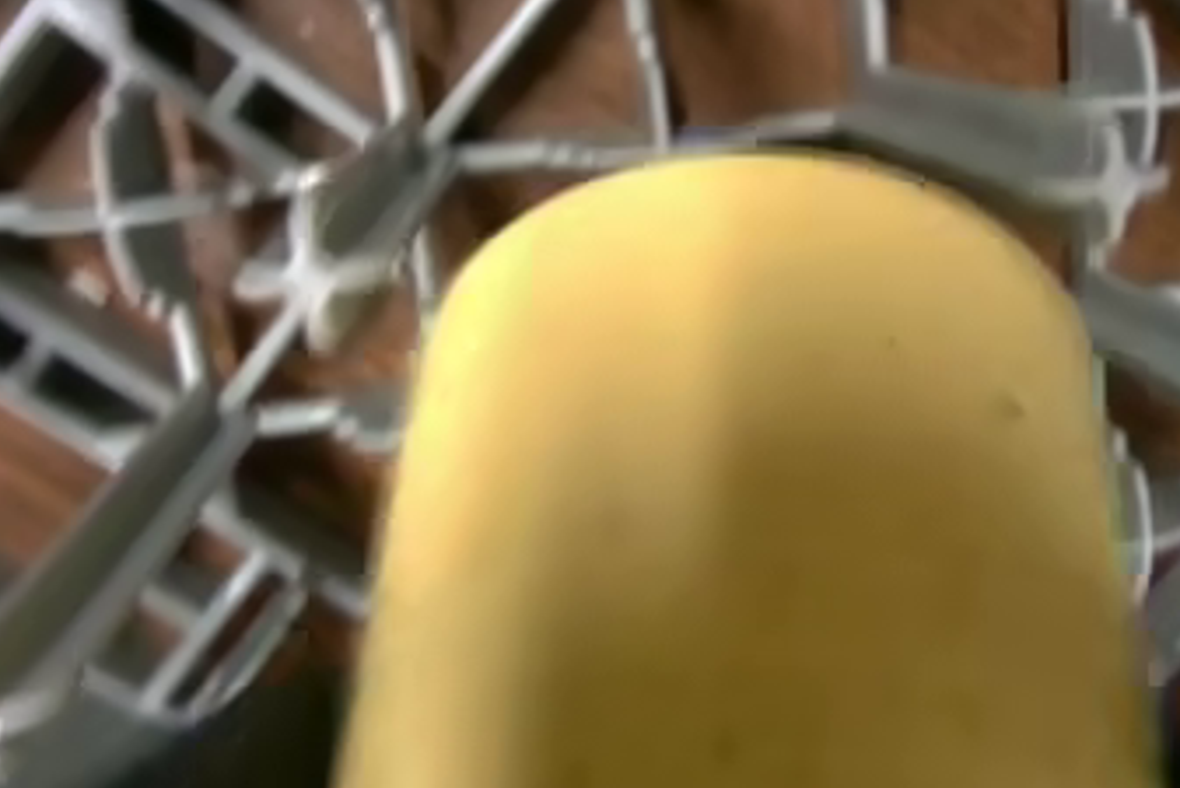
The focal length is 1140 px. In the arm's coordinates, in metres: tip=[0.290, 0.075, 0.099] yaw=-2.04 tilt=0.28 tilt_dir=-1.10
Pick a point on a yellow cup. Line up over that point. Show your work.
Yellow cup: at (740, 555)
Where the gripper would land: (651, 372)
Error right in the image ≈ -0.003 m
Error up in the image ≈ 0.021 m, after correcting for the viewing angle (in raw pixels, the point is below the landing spot)
Image right, in the arm's axes = (cos(yaw), sin(yaw)) = (cos(-2.04), sin(-2.04)) = (-0.452, -0.892)
Image up, in the arm's axes = (-sin(yaw), cos(yaw)) = (0.892, -0.452)
Move = error right × image right + error up × image up = -0.003 × (-0.452, -0.892) + 0.021 × (0.892, -0.452) = (0.020, -0.007) m
Goal = tip + move = (0.290, 0.075) + (0.020, -0.007) = (0.310, 0.068) m
Length of the move = √(0.020² + (-0.007)²) = 0.021 m
Lined up before the move (within 0.02 m)? 0.021 ≥ 0.02, so no
